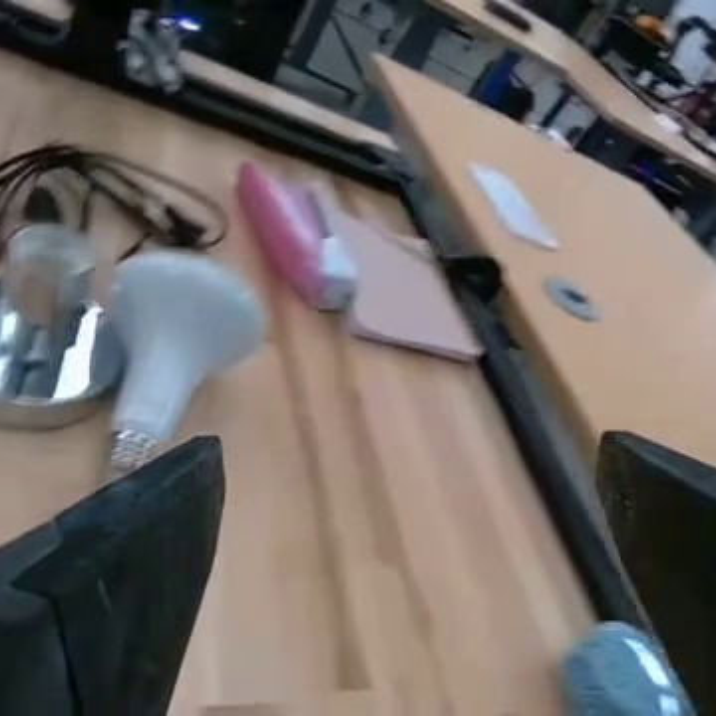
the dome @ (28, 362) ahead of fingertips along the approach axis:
222 millimeters
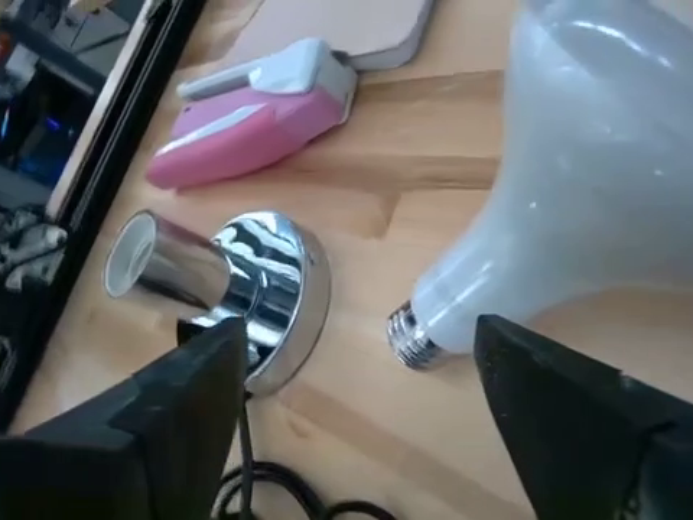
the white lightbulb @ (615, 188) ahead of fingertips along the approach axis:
12 millimeters
